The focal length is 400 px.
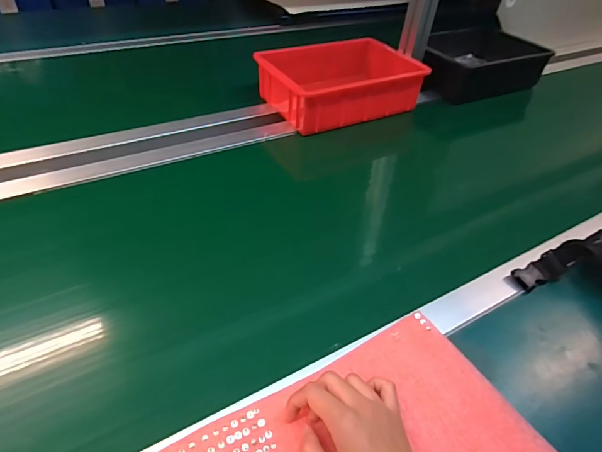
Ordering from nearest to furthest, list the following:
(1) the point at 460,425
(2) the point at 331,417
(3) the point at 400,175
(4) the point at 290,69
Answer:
(2) the point at 331,417 → (1) the point at 460,425 → (4) the point at 290,69 → (3) the point at 400,175

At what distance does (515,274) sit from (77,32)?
2.423 metres

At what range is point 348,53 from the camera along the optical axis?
838 mm

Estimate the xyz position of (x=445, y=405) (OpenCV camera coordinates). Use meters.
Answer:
(0.131, 0.162, 0.359)

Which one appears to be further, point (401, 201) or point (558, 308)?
point (401, 201)

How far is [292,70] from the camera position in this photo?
808 millimetres

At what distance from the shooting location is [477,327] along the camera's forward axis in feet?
1.443

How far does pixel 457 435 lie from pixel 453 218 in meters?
1.368

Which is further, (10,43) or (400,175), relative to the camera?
(10,43)

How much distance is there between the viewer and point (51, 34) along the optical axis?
2.064 meters

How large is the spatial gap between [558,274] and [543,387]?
15.8 centimetres

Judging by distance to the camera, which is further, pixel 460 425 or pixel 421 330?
pixel 421 330

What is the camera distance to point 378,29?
112.7cm

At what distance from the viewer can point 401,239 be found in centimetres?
143.4

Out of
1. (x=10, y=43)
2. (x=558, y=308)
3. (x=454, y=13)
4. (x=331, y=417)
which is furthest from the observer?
(x=10, y=43)

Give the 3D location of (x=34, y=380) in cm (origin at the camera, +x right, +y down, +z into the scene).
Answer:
(-24.6, 14.3, 36.7)

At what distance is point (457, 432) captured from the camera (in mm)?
345

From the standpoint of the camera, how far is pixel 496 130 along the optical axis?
1575 mm

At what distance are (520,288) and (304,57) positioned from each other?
0.590 metres

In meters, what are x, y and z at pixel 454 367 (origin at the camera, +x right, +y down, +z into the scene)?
(0.149, 0.137, 0.385)

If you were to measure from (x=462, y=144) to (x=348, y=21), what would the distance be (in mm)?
696

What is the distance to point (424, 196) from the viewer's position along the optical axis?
1358mm

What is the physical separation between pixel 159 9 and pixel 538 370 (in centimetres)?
254.6
